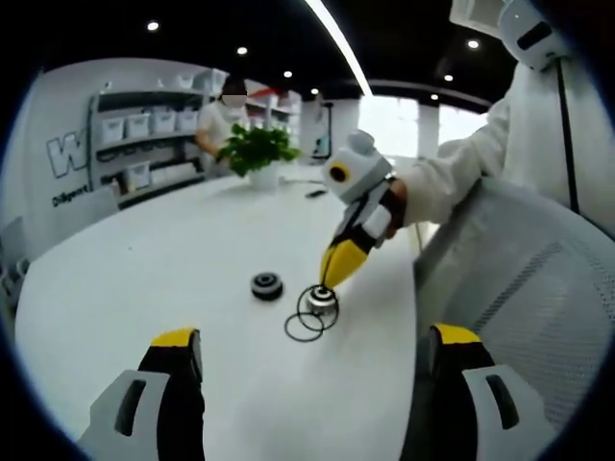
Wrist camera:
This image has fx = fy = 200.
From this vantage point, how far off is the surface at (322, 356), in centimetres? 17.5 centimetres
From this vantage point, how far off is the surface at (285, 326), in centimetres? 21.1 centimetres
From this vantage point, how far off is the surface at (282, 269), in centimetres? 31.7 centimetres
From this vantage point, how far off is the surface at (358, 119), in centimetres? 450.6 centimetres
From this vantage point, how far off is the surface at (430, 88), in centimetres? 304.3 centimetres
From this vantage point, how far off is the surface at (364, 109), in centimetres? 435.8 centimetres
